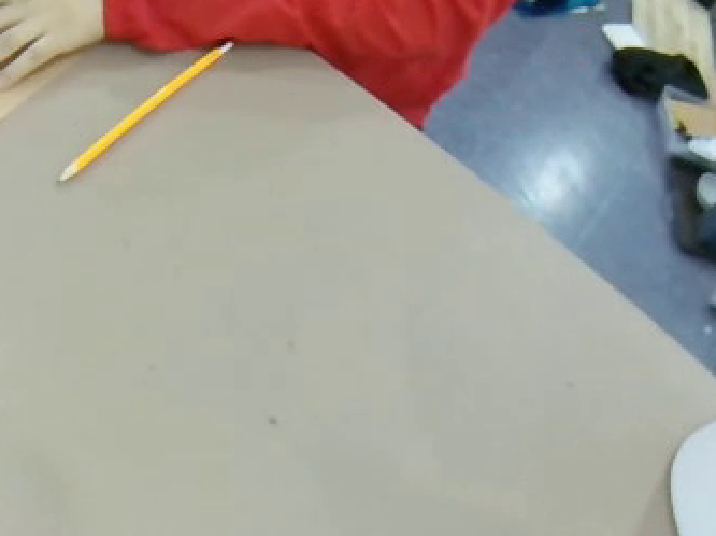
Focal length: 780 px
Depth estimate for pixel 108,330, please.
465 mm
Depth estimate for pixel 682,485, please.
498 mm
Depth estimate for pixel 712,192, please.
1886 mm
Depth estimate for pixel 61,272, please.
475 mm
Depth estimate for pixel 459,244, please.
561 mm
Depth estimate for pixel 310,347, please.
494 mm
